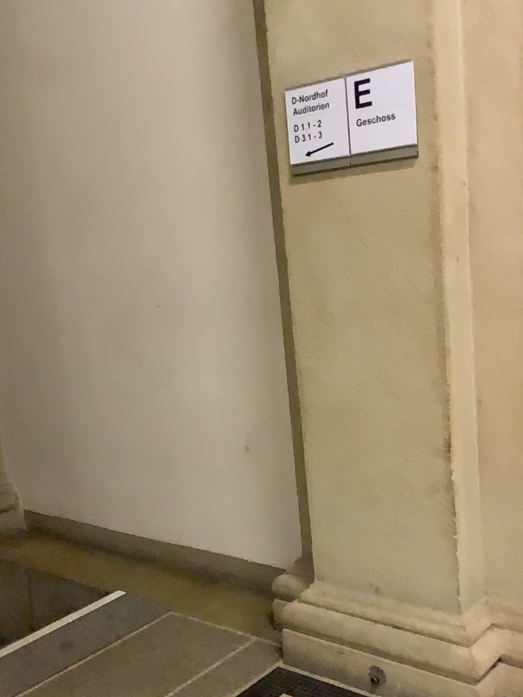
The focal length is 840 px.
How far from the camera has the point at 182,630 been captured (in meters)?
3.07

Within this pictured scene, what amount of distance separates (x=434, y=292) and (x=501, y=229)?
26 centimetres

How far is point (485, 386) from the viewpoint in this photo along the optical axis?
7.82ft

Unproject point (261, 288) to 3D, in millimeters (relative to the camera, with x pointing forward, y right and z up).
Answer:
(3135, 0, 224)

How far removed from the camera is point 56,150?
3.72 m

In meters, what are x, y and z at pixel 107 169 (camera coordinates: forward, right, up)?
(3.53, -0.64, 0.74)

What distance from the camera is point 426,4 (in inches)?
85.3

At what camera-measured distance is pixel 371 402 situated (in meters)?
2.46

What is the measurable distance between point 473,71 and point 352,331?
0.78 m

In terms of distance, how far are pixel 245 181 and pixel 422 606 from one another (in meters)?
1.60

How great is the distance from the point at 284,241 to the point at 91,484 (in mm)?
1936

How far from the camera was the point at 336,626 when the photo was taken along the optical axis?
2.60 meters

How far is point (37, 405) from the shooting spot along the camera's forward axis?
13.7ft

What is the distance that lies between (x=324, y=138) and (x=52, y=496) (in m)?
2.58

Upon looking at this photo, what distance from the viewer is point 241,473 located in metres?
3.33

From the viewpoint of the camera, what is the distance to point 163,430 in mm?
3592

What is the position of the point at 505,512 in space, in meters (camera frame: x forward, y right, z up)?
(2.40, 0.71, -0.48)

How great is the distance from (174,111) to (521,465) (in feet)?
6.07
